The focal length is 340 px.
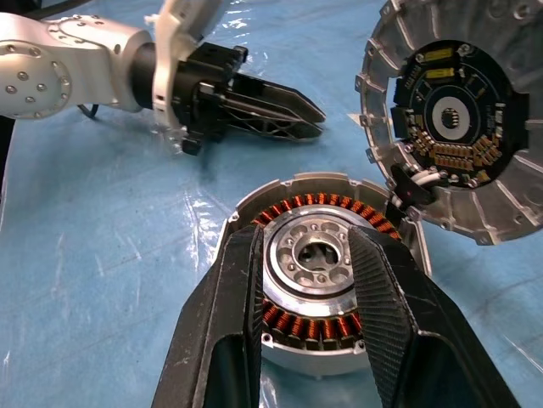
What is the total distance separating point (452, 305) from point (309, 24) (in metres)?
0.416

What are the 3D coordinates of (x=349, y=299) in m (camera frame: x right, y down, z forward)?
(0.033, 0.037, 0.133)

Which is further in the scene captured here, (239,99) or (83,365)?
(239,99)

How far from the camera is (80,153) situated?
0.285m

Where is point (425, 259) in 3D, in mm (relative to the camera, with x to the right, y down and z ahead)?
(65, 22, 135)

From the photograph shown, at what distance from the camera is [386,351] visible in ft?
0.231

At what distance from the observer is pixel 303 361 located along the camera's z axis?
12.4 cm

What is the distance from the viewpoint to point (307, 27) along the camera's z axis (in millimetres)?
398

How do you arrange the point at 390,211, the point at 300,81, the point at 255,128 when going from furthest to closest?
the point at 300,81 > the point at 255,128 > the point at 390,211

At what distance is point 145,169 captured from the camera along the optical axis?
0.257m

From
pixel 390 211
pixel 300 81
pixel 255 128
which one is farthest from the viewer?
pixel 300 81

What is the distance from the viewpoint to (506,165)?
0.106 metres

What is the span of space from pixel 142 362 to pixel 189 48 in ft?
0.611

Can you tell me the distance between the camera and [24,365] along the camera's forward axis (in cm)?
16.7

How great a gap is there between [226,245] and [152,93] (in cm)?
18.9

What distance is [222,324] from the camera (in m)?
0.061

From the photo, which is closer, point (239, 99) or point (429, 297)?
point (429, 297)

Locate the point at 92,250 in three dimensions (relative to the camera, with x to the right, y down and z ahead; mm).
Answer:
(-109, 28, 211)

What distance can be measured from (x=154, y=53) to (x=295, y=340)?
203 millimetres

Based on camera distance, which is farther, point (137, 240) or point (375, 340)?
point (137, 240)

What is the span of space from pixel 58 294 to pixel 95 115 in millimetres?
196

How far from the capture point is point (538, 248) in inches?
6.70

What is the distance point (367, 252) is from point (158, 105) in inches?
7.44
